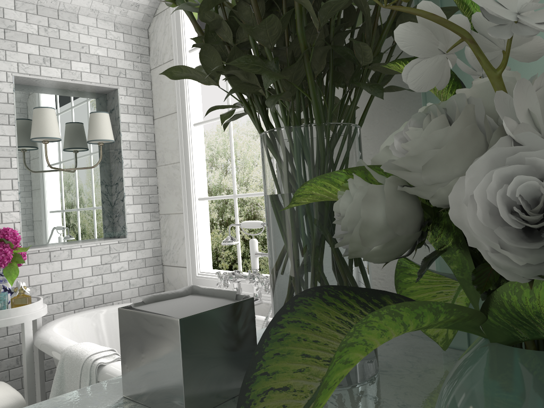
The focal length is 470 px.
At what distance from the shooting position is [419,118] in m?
0.36

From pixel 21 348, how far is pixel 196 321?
289 cm

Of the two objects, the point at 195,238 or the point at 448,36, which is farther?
the point at 195,238

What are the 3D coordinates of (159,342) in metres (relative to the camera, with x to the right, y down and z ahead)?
(-0.12, 0.17, 0.51)

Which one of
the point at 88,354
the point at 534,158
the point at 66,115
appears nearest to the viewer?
the point at 534,158

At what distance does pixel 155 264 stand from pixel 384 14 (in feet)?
10.1

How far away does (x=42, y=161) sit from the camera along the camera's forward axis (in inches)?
126

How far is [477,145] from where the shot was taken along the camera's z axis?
1.06 feet

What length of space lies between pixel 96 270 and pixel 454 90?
10.5 feet

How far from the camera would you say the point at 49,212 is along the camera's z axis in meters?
3.21

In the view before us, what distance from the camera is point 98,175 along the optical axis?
3.47 meters

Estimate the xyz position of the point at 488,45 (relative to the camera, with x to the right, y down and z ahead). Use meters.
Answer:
(0.16, -0.10, 0.34)

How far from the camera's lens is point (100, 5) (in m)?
3.29

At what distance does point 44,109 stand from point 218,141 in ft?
27.2

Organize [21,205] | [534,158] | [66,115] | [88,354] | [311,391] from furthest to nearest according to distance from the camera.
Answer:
[66,115]
[21,205]
[88,354]
[311,391]
[534,158]

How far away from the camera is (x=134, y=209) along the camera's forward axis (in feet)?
11.3

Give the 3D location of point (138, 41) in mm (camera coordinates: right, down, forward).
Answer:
(-1010, -1082, 3573)

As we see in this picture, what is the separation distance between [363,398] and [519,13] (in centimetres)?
41

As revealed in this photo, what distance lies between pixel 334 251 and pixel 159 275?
320 cm

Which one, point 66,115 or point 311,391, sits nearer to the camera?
point 311,391

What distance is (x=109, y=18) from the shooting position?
341cm

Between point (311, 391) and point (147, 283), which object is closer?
point (311, 391)

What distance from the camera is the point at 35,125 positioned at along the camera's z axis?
295 centimetres
